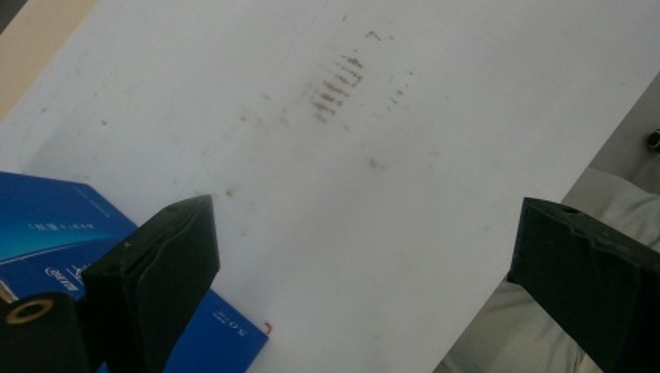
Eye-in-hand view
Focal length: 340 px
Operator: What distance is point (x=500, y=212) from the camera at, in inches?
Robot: ~12.5 in
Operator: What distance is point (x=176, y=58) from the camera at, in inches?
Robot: ~13.8 in
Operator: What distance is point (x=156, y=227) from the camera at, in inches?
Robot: ~3.0 in
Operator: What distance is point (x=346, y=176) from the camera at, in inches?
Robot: ~12.9 in
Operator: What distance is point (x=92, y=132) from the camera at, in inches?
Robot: ~13.8 in
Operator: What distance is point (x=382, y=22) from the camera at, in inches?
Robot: ~13.3 in
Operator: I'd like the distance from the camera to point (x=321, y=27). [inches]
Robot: ~13.4 in
